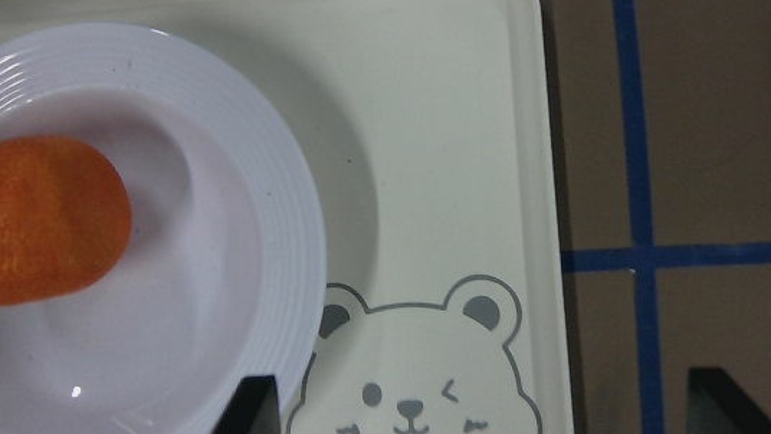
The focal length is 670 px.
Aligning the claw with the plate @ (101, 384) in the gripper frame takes 16.6 centimetres to the left and 7.2 centimetres down.
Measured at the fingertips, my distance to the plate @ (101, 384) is 23.3 centimetres.
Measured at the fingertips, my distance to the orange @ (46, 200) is 18.9 centimetres.
